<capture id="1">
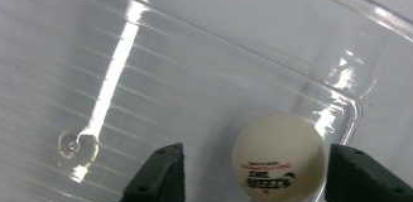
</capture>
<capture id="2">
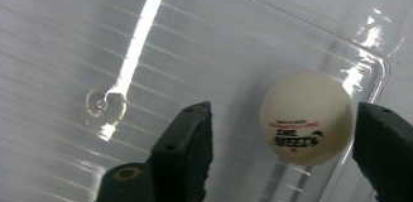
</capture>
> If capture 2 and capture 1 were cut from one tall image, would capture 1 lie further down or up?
Up
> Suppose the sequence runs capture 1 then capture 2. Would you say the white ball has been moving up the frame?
Yes
